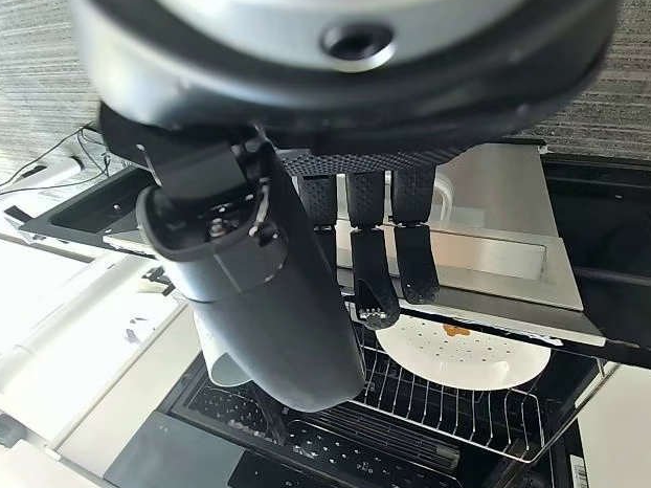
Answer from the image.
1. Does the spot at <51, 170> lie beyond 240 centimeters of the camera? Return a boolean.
False
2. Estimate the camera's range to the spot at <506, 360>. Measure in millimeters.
369 millimeters
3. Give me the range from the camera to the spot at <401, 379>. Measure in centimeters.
46.0 centimeters
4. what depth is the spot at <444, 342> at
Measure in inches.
15.6 inches
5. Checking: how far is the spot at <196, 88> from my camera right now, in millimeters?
46 millimeters
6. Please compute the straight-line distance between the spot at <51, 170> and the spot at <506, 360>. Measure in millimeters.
1389 millimeters
